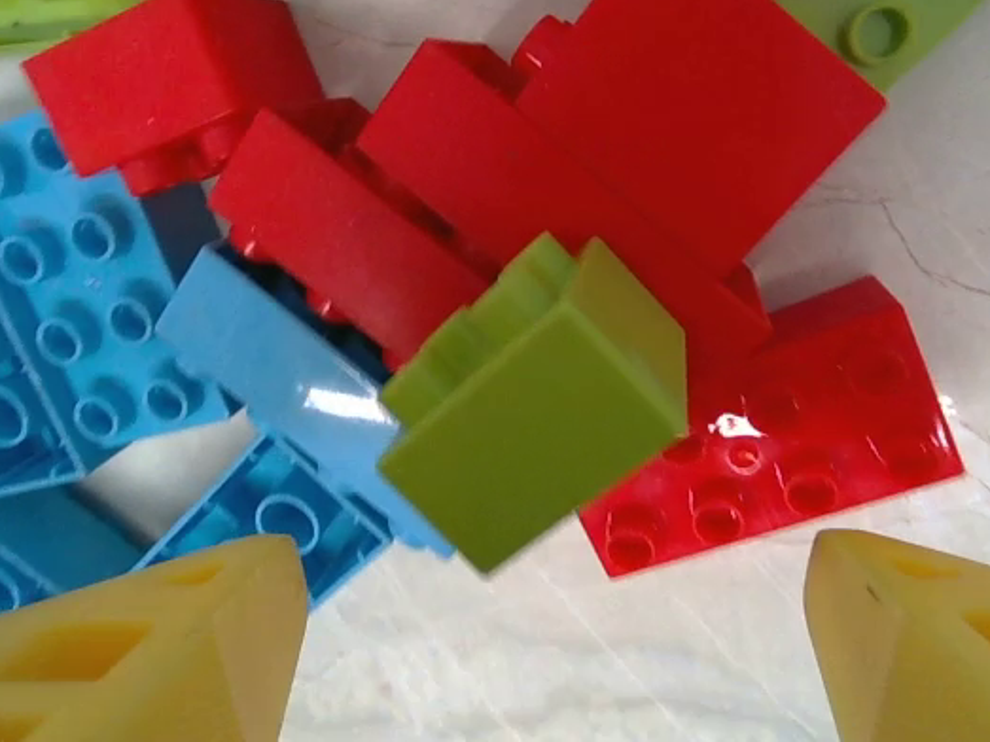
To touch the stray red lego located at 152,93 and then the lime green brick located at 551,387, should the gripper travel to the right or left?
right
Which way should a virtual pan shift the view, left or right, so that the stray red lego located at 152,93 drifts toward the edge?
right
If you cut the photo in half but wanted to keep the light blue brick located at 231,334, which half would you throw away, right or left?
right
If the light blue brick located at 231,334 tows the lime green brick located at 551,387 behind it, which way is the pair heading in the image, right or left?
left
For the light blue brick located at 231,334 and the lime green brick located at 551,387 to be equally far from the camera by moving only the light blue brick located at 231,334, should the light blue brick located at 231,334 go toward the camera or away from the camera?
toward the camera
